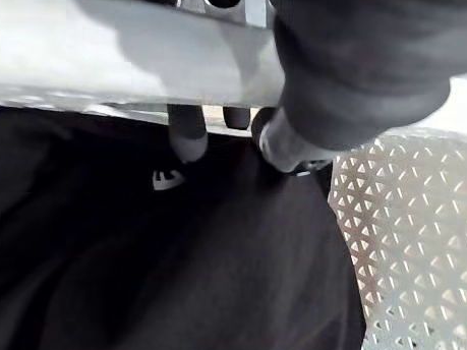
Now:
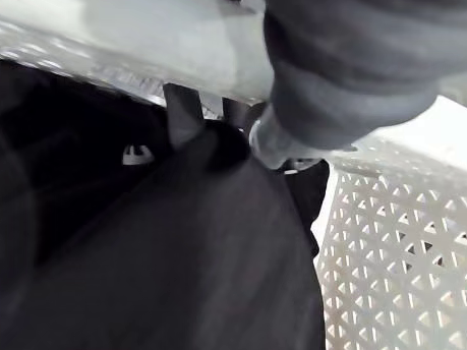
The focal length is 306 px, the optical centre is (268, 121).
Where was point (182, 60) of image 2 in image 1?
moved
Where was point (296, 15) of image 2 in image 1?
on the gripper
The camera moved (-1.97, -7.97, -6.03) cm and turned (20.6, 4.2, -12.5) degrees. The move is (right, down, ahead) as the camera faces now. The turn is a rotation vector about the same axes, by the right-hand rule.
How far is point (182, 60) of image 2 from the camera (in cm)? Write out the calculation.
Same point in image 1: it moved, so can't triangulate
Depth by eye: about 8.4 cm
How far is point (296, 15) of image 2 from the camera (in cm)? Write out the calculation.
Same point in image 1: it moves with the camera, so can't triangulate
Depth by eye: about 5.6 cm
